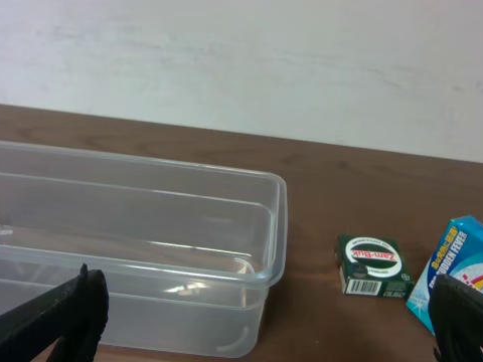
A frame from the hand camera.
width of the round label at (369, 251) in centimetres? Around 5.4 cm.
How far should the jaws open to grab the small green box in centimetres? Around 6.7 cm.
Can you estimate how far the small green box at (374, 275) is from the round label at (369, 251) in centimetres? Around 2.9 cm.
